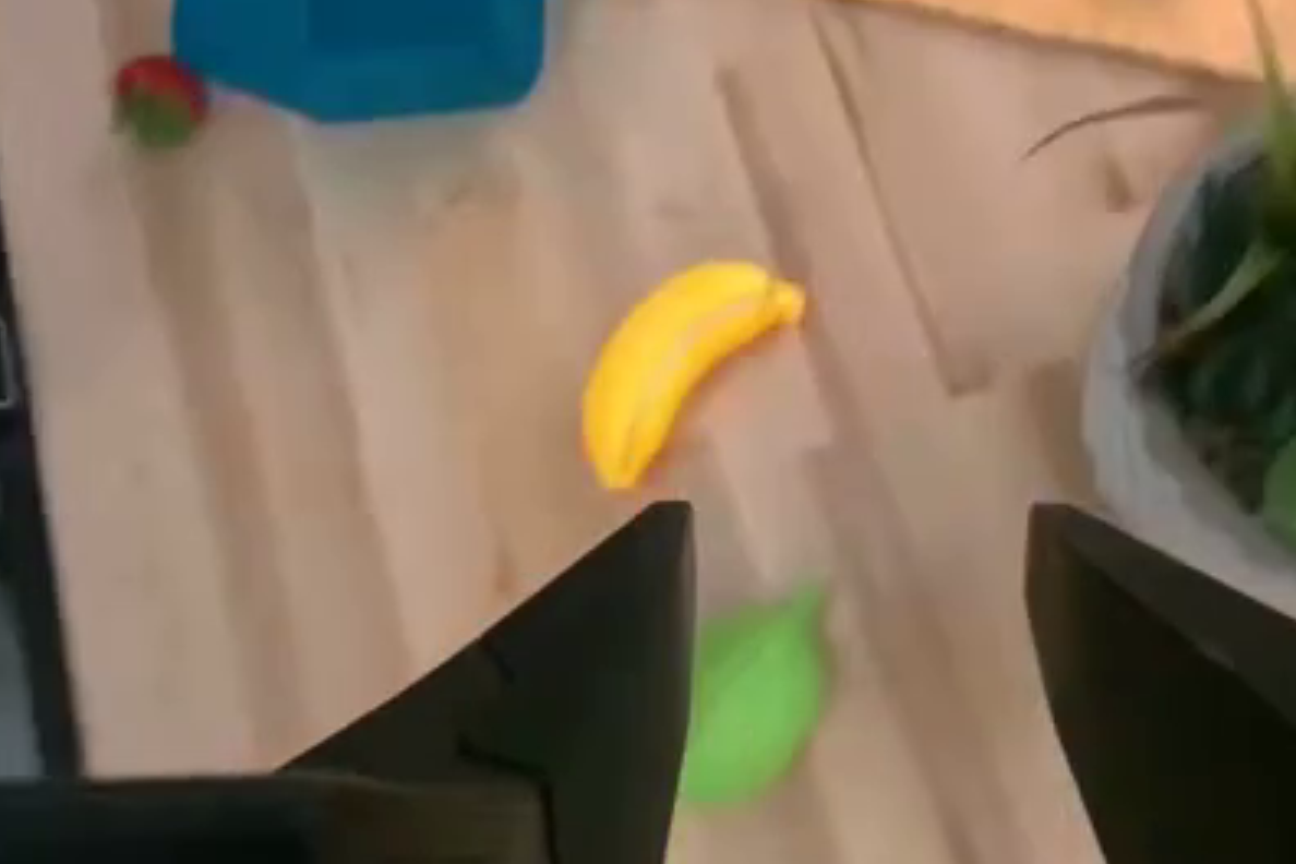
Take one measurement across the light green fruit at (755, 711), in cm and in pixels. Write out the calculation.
Real span: about 6.4 cm
Opposite edges: (744, 800), (770, 602)
Span in the image = sqrt((770 - 744)^2 + (800 - 602)^2) = 200 px
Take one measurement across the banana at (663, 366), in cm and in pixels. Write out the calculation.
Real span: about 8.6 cm
Opposite edges: (587, 443), (761, 269)
Span in the image = sqrt((761 - 587)^2 + (443 - 269)^2) = 246 px
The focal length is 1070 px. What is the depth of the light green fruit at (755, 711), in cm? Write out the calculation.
Distance from the camera = focal length * real span / span in the image = 1070 * 6.4 / 200 = 34.2 cm
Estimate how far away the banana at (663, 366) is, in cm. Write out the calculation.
Distance from the camera = focal length * real span / span in the image = 1070 * 8.6 / 246 = 37.4 cm
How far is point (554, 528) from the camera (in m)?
0.397
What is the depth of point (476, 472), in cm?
40.6
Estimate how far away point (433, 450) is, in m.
0.411
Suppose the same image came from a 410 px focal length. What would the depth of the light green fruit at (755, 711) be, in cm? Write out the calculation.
Distance from the camera = focal length * real span / span in the image = 410 * 6.4 / 200 = 13.1 cm
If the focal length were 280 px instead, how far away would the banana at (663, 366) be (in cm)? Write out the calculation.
Distance from the camera = focal length * real span / span in the image = 280 * 8.6 / 246 = 9.8 cm
